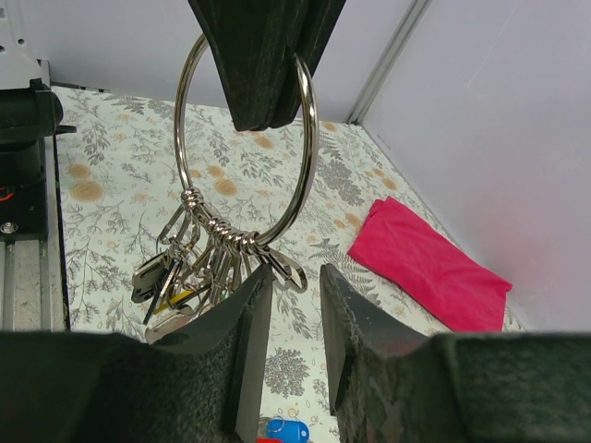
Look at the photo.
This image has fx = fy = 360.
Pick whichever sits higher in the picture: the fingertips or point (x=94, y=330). the fingertips
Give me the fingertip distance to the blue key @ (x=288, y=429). about 29.3 cm
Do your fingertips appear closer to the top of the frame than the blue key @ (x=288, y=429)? yes
